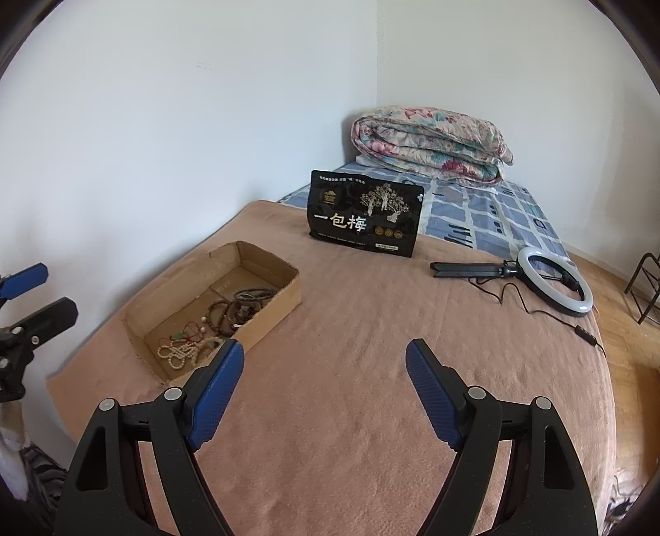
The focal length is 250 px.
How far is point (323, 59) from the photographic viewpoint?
0.724 meters

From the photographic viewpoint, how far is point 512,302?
39.2 centimetres

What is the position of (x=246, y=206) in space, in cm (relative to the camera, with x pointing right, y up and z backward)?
(-21.9, 19.0, -67.5)

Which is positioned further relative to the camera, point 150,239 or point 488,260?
point 488,260

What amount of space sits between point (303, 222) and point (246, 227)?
5.62 inches

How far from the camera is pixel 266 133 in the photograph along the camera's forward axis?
65.1cm

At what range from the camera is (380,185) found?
1.503 feet

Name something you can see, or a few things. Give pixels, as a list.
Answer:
- ring light (555, 280)

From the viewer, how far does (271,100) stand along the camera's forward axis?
613 millimetres

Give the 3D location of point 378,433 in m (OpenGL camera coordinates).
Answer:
(0.060, -0.179, -0.243)

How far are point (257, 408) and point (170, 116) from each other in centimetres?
55.2

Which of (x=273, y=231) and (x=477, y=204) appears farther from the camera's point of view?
(x=477, y=204)

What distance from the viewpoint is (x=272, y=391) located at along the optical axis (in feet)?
0.944

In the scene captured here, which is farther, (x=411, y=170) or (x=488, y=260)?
(x=411, y=170)

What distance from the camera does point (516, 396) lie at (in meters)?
0.248

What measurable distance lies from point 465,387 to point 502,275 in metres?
0.492

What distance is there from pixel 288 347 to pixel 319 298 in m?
0.107

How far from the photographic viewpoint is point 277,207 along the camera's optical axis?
2.224 feet
